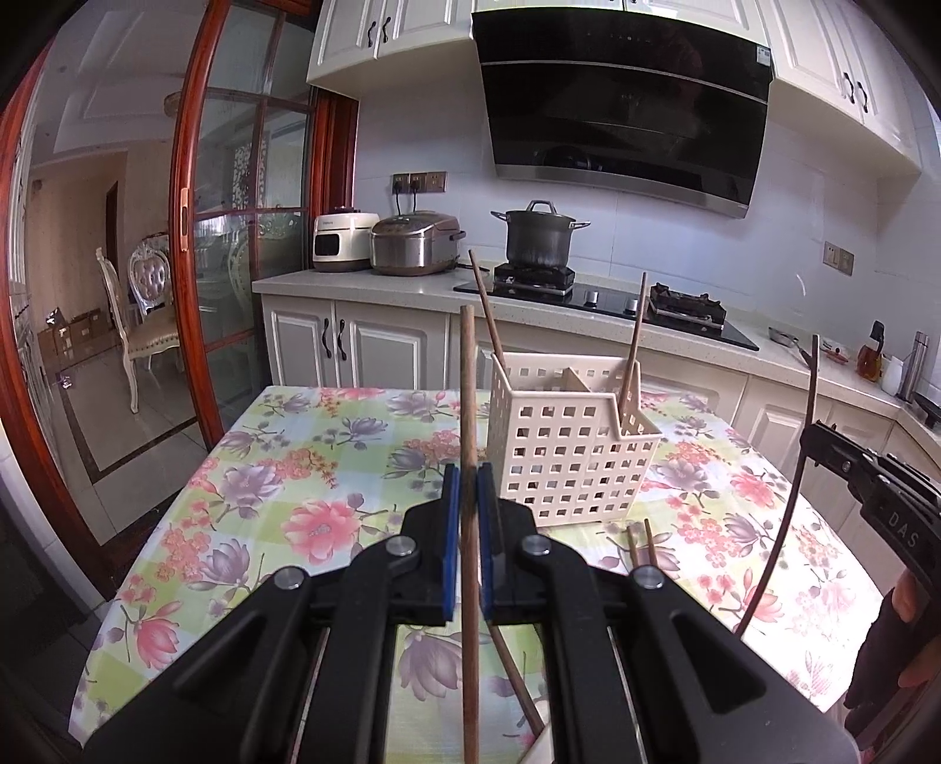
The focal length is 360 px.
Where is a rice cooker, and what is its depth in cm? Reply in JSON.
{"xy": [341, 234], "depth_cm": 116.5}
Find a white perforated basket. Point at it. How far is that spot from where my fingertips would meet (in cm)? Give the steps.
Where the fingertips would meet: pixel (468, 481), depth ≈ 13.1 cm
White perforated basket: pixel (560, 455), depth ≈ 28.5 cm
Forward = object depth - fingertip depth = 28.5 - 13.1 = 15.4 cm
Right of the fingertips ≈ 7.4 cm
Down from the fingertips ≈ 2.1 cm
Total distance = √(forward² + right² + down²) = √(15.4² + 7.4² + 2.1²) = 17.2 cm
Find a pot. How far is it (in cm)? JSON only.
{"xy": [537, 237], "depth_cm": 93.6}
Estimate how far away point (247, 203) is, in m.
1.120
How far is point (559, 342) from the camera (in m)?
0.808
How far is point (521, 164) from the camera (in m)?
1.082
